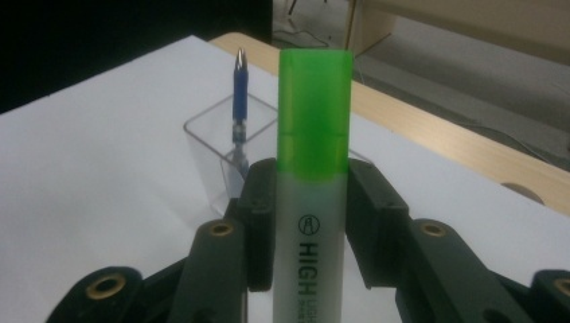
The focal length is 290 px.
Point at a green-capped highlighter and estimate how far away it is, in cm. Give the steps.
Pixel: (315, 70)
Endpoints: (277, 185), (346, 188)
Apparent size = sqrt((346 - 277)^2 + (188 - 185)^2) = 69 px
True size: about 1.9 cm
Depth = focal length * true size / apparent size = 290 * 1.9 / 69 = 8.0 cm
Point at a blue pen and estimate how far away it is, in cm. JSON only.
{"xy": [238, 101], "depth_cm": 23.0}
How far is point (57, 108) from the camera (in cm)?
38.3
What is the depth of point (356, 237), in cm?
8.4
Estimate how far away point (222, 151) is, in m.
0.241
